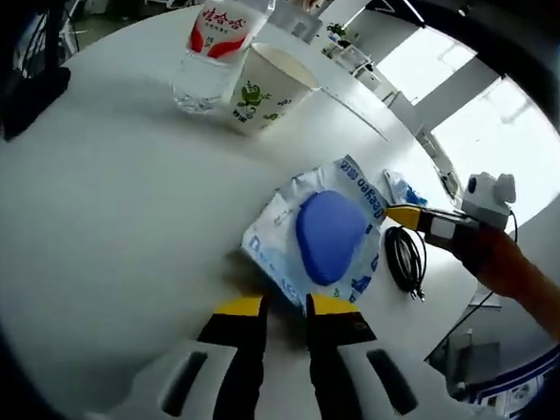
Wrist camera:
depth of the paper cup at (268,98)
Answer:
about 14.9 centimetres
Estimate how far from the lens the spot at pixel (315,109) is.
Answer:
about 31.4 centimetres
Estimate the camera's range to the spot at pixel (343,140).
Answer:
about 31.5 centimetres
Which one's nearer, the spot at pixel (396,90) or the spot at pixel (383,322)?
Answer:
the spot at pixel (383,322)
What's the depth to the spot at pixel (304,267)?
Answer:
about 14.7 centimetres
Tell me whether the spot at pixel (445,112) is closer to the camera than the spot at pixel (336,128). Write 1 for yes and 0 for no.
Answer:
0
